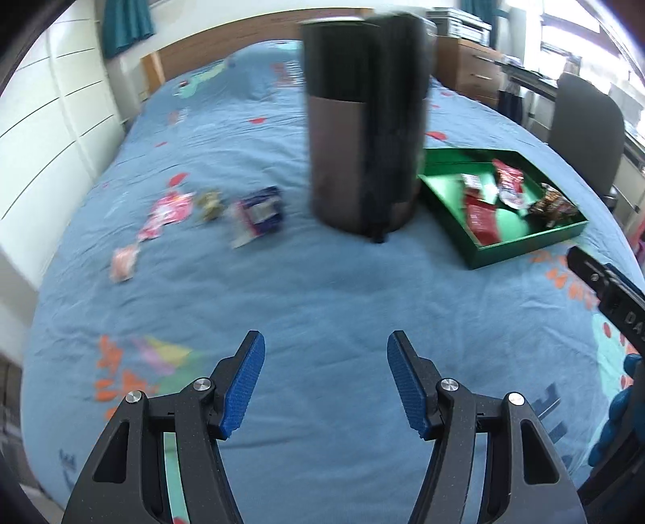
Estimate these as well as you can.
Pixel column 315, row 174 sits 26.6 centimetres from the camera.
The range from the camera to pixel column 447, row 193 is 31.6 centimetres.
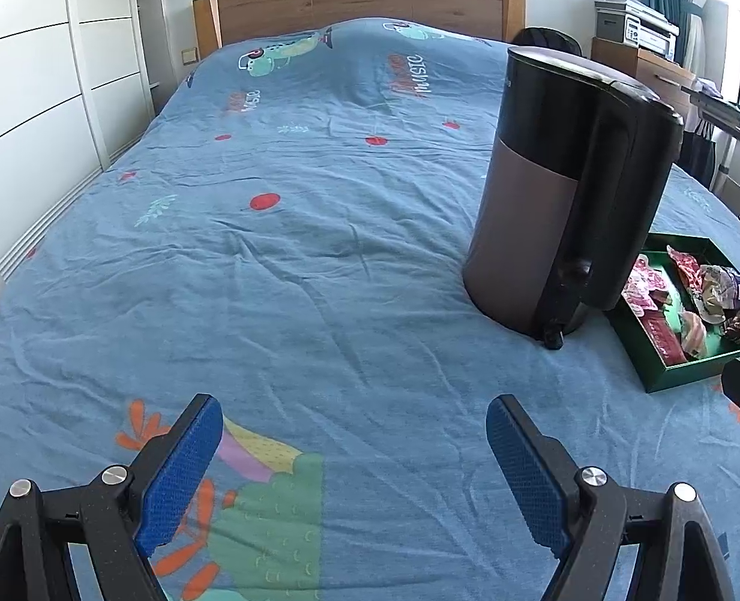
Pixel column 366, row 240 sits 40.7 centimetres from the camera.
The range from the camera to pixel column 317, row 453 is 23.7 centimetres.
